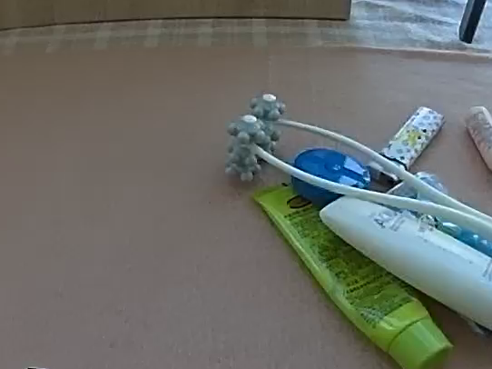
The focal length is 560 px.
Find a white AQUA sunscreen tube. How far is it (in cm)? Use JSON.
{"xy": [481, 289], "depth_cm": 27.5}
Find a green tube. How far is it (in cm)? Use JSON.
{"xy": [366, 294], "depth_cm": 29.7}
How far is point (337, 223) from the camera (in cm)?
30.4
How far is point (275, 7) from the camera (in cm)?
49.6
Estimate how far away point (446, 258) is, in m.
0.286
